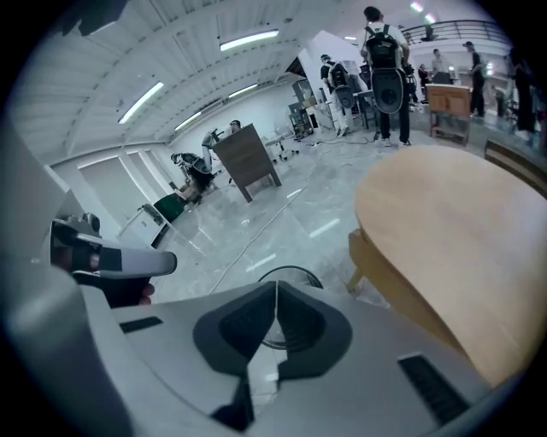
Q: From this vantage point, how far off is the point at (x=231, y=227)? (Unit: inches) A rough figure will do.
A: That's 50in.
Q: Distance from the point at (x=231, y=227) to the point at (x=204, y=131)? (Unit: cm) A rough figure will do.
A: Best guess: 546cm.
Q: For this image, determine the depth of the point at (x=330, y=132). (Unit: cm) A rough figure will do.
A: 277cm.
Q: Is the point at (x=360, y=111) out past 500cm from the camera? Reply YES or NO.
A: NO
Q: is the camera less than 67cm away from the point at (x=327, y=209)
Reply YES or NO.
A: NO
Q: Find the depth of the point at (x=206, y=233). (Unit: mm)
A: It's 1438mm away.
